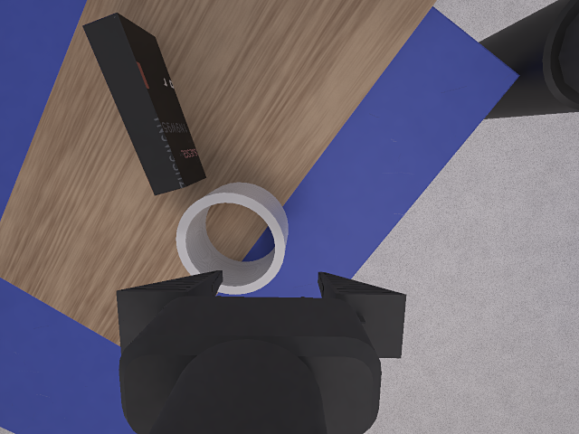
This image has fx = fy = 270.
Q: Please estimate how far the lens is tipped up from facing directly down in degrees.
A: 17°.
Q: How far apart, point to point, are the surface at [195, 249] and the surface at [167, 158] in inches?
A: 3.3 inches.
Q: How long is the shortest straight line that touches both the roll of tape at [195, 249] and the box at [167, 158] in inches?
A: 0.5 inches.
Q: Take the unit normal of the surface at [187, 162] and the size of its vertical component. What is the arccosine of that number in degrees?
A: 90°.
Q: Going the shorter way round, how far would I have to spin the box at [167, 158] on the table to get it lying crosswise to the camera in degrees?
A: 74°.
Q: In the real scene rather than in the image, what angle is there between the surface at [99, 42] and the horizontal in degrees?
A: 0°.
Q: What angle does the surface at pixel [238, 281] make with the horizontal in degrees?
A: 89°.
